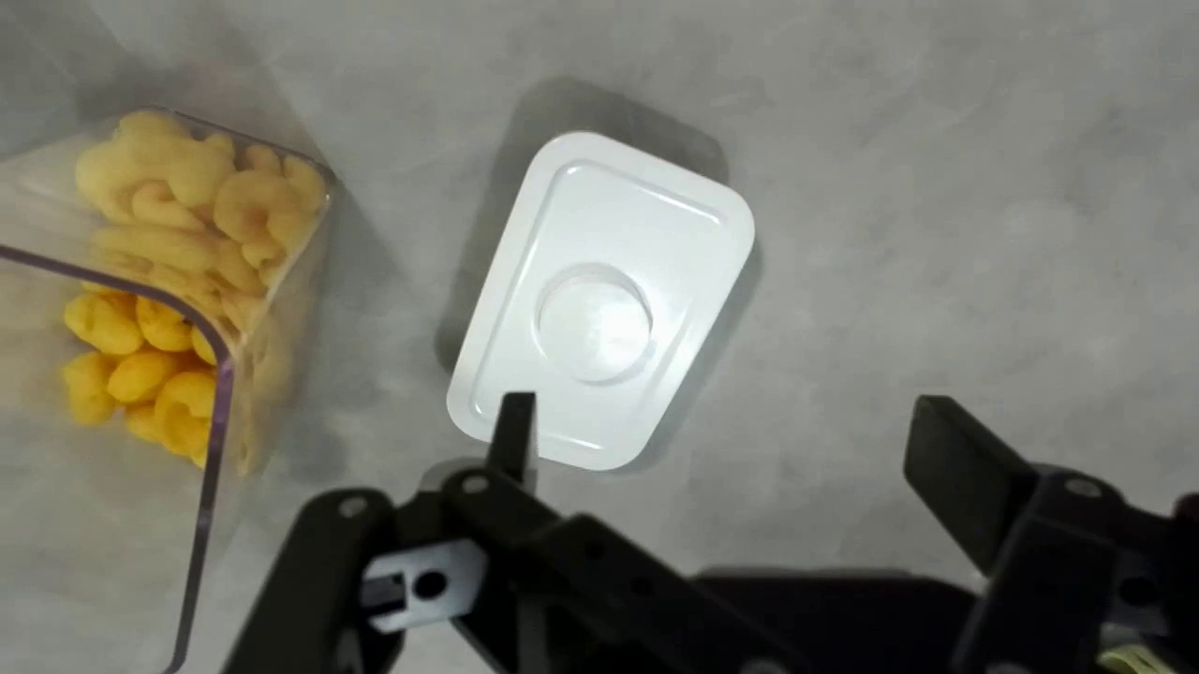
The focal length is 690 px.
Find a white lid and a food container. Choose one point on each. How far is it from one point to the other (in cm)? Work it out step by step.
White lid: at (626, 241), depth ~ 31.3 cm
Food container: at (164, 227), depth ~ 26.8 cm
Offset in the image plane ~ 18.1 cm
Depth offset = 31.3 - 26.8 = 4.5 cm
Total distance = sqrt(offset in the image plane**2 + depth offset**2) = sqrt(18.1**2 + 4.5**2) = 18.7 cm
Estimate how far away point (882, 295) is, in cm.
36.2
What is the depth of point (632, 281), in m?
0.323
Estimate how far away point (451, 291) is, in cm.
34.5
